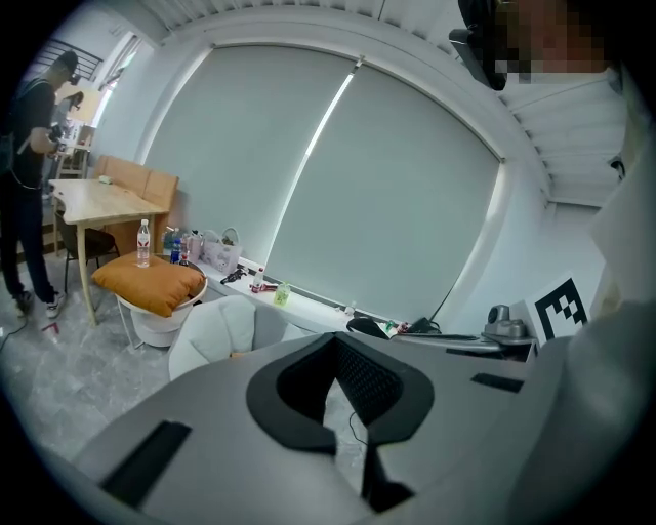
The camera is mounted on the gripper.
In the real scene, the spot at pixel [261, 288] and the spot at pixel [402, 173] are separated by 144.5 centimetres, point to point.
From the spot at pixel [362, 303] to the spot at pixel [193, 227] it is 168.3 centimetres.
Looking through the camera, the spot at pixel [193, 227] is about 111.5 centimetres away.
